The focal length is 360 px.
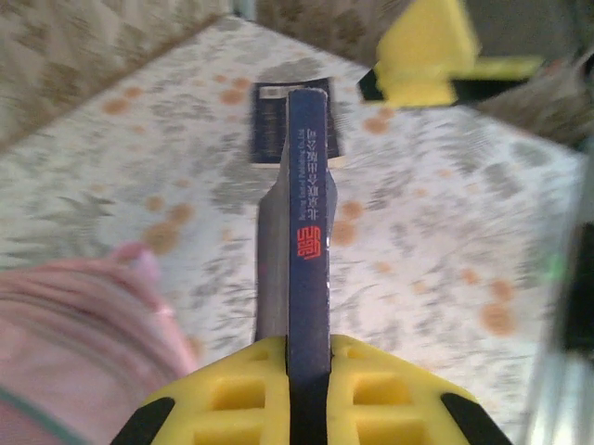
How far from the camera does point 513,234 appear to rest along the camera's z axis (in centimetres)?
47.4

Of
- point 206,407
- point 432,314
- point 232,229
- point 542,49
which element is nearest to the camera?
point 206,407

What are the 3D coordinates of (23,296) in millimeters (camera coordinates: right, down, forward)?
(-241, 64, 312)

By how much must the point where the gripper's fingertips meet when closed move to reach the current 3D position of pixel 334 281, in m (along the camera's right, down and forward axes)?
(0.038, 0.033, 0.324)

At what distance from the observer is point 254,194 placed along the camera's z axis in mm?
481

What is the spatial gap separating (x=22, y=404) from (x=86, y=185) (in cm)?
30.2

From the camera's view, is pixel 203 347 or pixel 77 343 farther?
pixel 203 347

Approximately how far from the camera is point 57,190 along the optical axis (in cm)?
46.3

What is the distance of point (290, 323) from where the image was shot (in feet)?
0.236

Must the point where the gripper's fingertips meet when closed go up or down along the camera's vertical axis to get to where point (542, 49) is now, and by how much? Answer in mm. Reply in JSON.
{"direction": "up", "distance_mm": 99}

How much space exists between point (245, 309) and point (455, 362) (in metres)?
0.227

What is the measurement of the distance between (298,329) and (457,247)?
1.416 ft

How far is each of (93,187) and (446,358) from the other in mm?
473

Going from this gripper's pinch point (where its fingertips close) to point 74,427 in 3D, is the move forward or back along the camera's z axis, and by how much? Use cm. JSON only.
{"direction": "forward", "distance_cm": 14.7}

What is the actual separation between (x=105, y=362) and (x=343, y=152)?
0.400 meters

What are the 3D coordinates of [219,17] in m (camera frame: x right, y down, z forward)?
(-0.171, -0.436, 0.758)

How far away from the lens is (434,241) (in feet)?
1.502

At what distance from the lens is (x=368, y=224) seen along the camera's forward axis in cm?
46.6

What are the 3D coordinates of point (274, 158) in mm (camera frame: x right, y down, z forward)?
(-37, -90, 510)

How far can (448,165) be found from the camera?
1.765ft

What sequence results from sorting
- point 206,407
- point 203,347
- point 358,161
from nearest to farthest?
point 206,407, point 203,347, point 358,161

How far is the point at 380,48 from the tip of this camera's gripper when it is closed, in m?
0.130

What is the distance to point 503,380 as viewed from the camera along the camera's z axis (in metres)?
0.366

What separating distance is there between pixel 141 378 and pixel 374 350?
0.262 metres

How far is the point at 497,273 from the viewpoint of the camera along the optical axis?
1.435ft

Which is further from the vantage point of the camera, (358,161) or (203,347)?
(358,161)

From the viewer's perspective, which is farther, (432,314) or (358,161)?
(358,161)
